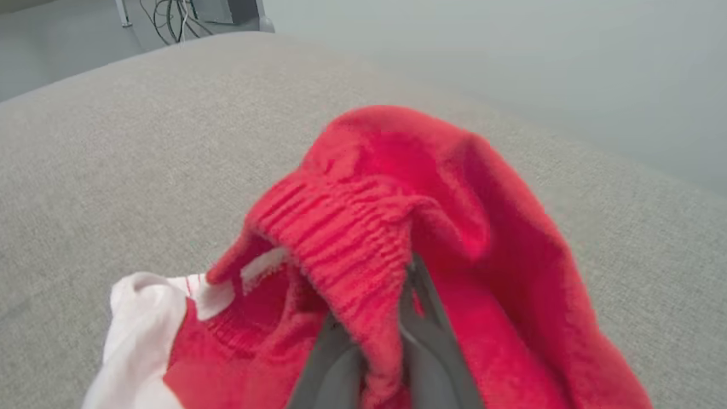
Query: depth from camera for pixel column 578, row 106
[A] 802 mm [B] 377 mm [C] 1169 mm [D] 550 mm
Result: [D] 550 mm
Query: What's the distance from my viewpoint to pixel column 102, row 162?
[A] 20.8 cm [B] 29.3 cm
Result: [B] 29.3 cm
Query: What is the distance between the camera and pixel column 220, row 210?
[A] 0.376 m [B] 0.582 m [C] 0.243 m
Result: [C] 0.243 m
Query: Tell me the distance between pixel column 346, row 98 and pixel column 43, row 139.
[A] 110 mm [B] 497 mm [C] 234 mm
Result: [C] 234 mm
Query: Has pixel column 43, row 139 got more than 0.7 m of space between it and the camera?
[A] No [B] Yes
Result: [A] No
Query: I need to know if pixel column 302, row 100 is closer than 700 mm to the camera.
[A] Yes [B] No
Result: [A] Yes
